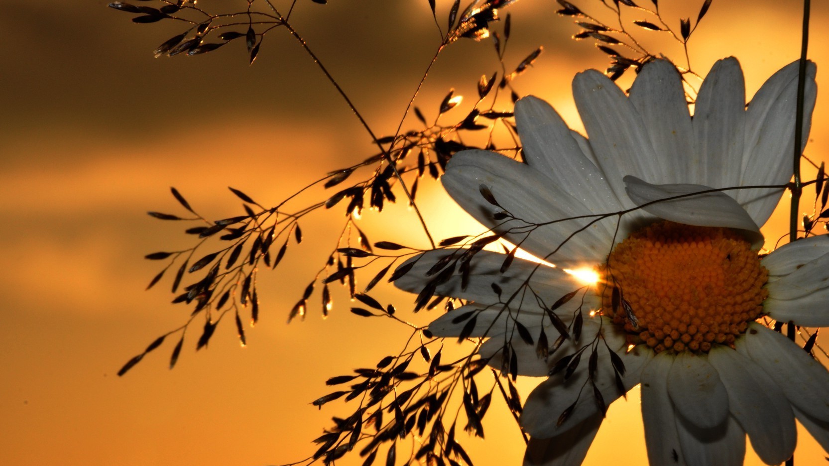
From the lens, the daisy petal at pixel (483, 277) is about 0.11 metres away.
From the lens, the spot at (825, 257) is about 0.10 metres away.
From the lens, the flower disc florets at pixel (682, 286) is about 0.10 metres away.
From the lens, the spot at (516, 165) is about 0.11 metres away.
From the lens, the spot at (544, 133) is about 0.11 metres away.
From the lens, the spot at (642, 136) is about 0.11 metres away.
